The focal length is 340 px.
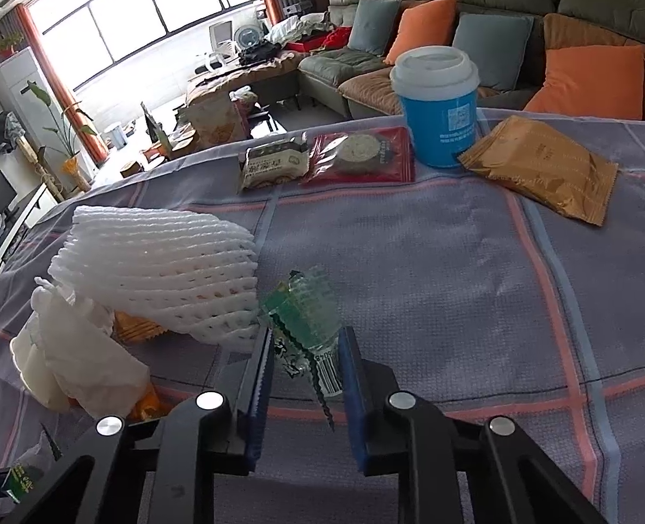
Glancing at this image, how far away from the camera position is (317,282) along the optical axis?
0.138 meters

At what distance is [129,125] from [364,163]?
14.569 feet

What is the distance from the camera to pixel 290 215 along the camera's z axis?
225 mm

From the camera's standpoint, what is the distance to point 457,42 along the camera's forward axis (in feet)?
3.617

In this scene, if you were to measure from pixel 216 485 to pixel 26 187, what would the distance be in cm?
342.3

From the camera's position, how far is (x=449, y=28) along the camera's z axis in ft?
3.807

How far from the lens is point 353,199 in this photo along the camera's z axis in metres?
0.219

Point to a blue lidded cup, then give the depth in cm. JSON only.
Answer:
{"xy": [440, 111], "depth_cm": 18.4}

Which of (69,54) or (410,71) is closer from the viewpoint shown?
(410,71)

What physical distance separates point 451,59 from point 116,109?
4960 millimetres

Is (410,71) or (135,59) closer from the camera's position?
(410,71)

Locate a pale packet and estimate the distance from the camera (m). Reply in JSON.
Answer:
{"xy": [274, 163], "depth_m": 0.256}

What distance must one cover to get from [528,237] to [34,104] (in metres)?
3.678

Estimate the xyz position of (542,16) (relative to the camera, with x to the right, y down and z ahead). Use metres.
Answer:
(0.863, -0.919, 0.799)

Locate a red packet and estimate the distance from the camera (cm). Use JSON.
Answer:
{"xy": [361, 154], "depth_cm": 24.0}

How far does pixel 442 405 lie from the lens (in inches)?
4.60

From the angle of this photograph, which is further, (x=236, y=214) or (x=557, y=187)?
(x=236, y=214)

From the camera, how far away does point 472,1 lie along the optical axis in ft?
3.487

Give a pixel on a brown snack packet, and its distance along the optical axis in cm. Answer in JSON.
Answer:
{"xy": [543, 165], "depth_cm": 18.0}

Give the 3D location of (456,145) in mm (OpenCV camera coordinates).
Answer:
(91, -77, 203)

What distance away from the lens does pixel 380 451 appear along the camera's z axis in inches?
2.57
